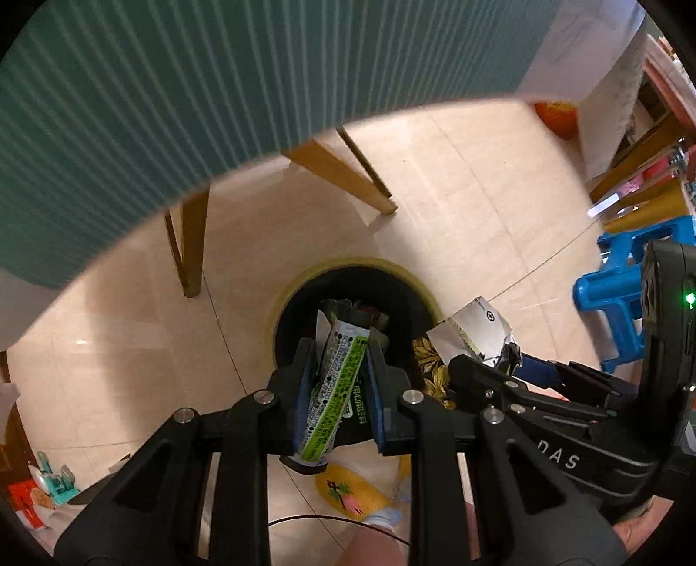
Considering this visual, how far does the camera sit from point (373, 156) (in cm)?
67.3

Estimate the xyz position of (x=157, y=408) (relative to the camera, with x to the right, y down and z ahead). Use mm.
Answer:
(-485, 354, 515)

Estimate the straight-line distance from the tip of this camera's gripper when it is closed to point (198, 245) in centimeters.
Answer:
33.9

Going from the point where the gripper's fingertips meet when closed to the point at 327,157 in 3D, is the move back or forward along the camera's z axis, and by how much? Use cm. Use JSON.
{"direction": "forward", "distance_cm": 16.9}

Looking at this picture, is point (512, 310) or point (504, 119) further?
point (504, 119)

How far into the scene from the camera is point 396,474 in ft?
1.651

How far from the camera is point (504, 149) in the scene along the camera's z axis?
72.1 centimetres

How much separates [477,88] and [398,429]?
0.129m

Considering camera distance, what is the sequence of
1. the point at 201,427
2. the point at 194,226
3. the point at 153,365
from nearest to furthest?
the point at 201,427
the point at 194,226
the point at 153,365

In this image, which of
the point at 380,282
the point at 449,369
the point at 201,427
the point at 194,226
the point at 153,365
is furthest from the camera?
the point at 153,365

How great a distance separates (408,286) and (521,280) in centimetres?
46.7

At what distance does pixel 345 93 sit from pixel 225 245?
61.5 cm

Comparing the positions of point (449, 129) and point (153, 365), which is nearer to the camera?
point (153, 365)

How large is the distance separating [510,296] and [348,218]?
18.67 inches

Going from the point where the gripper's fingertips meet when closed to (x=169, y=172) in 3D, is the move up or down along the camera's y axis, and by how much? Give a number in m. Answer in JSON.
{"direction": "up", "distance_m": 0.061}

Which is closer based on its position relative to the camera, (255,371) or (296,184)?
(255,371)

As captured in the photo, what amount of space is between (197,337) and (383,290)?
0.452 meters

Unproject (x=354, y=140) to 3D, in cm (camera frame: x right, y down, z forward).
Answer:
(3.5, -37.2, 68.2)

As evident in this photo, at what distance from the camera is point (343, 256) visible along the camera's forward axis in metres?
0.617

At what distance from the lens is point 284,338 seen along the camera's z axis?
357mm

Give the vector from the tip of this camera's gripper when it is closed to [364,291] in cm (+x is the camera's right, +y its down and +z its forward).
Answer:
(3.9, -0.4, 32.8)

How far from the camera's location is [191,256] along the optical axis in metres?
0.390

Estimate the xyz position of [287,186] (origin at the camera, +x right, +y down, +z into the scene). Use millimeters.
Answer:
(-138, -223, 650)

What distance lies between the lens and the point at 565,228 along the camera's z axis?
2.200 ft

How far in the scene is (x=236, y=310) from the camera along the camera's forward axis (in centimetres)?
58.4

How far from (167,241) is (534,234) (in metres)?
1.056

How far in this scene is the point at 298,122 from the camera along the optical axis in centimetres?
6.7
